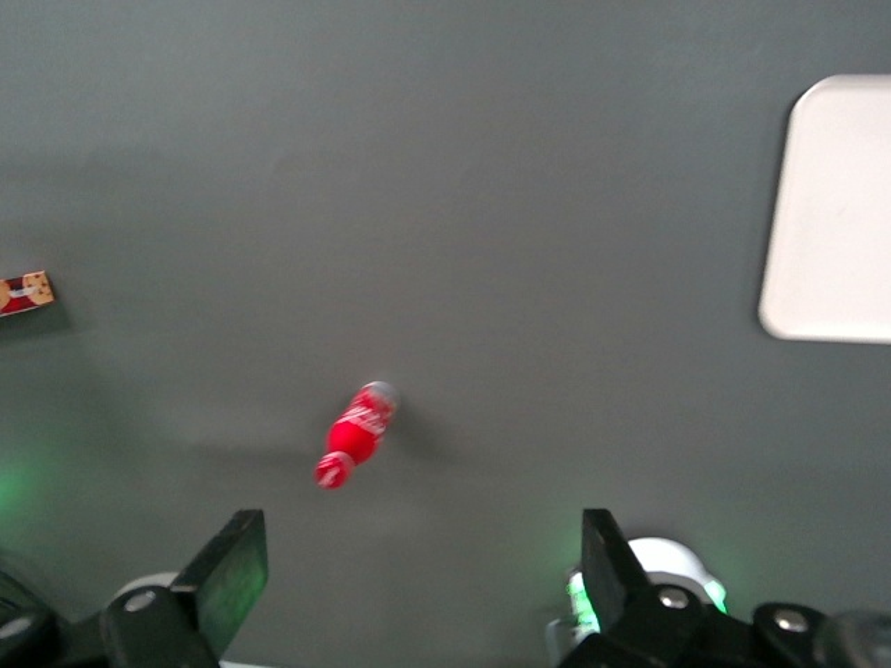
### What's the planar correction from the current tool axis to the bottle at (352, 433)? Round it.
Left: 9 centimetres, down: 9 centimetres

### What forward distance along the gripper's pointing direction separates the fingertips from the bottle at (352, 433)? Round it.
Approx. 35 centimetres

